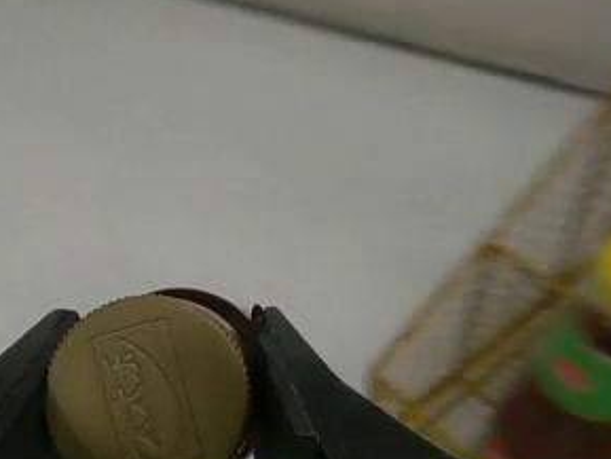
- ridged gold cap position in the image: (146, 394)
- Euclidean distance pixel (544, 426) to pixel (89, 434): 26 centimeters
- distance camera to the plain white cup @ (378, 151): No plain white cup visible
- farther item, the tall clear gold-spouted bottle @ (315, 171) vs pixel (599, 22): Can't see any tall clear gold-spouted bottle
